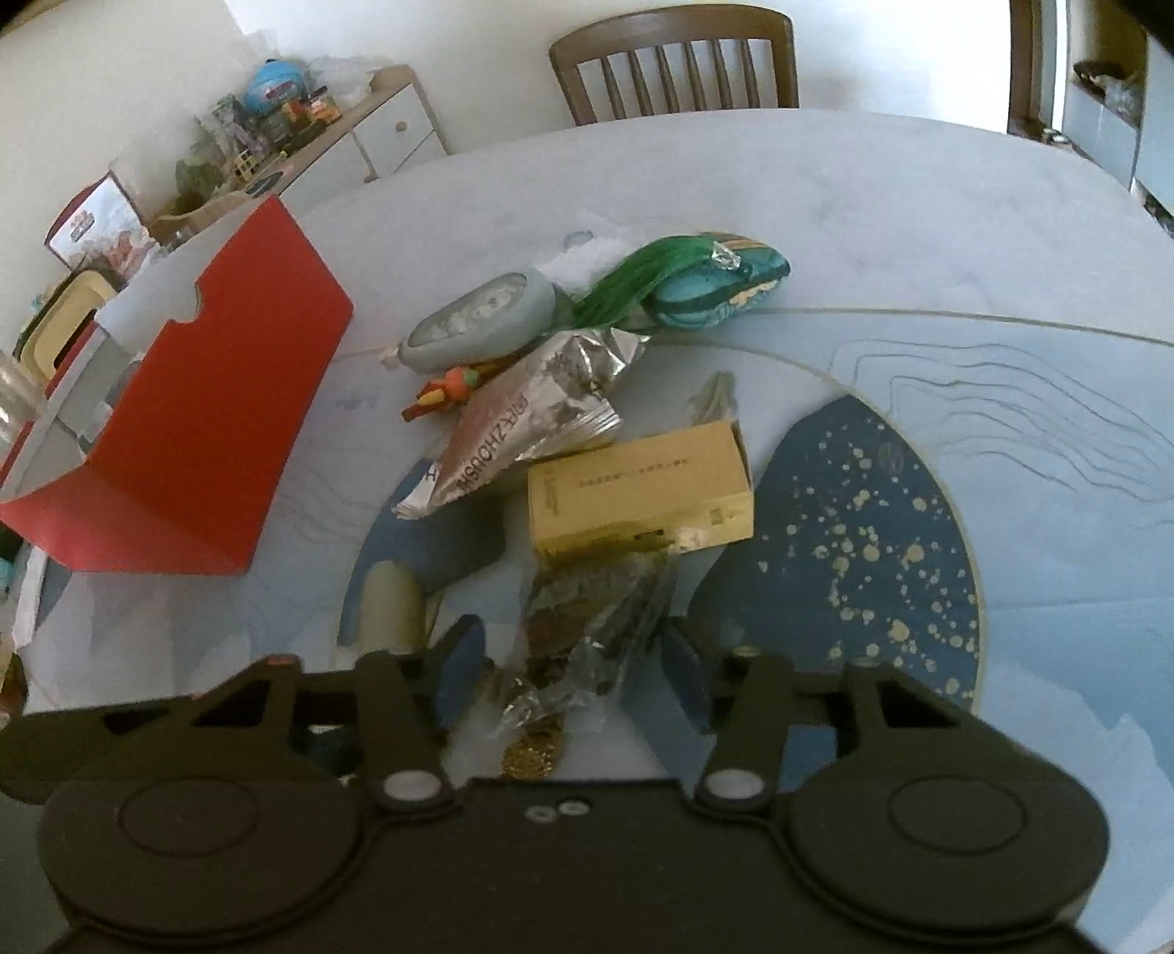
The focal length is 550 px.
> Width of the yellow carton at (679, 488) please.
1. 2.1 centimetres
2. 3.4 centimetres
2
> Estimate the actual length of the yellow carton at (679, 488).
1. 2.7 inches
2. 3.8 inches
1
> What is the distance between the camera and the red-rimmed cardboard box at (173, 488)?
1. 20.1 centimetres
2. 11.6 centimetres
1
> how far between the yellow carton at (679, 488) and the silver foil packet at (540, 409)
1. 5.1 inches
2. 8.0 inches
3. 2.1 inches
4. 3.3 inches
3
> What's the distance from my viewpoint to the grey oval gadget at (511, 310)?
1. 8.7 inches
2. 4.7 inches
1
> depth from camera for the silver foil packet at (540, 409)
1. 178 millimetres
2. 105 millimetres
1
